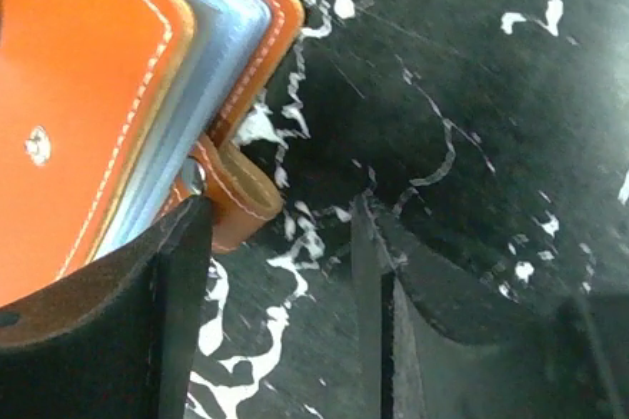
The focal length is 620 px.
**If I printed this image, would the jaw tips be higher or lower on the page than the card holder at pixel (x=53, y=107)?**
lower

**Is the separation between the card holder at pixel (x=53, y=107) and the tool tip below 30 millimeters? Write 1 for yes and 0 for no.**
0

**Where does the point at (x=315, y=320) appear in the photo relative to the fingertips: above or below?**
below

